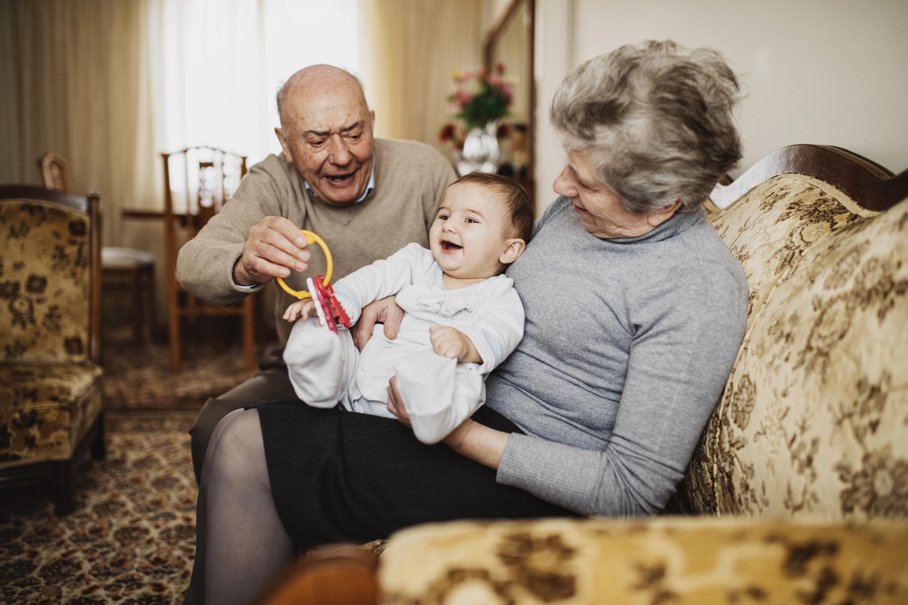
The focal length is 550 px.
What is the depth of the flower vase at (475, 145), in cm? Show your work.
Opposite edges: (491, 122), (491, 173)
Actual span ≈ 33.1 cm
Span in pixels = 173 − 122 = 51 px
Depth = focal length × actual span / span in pixels = 550 × 33.1 / 51 = 357.0 cm
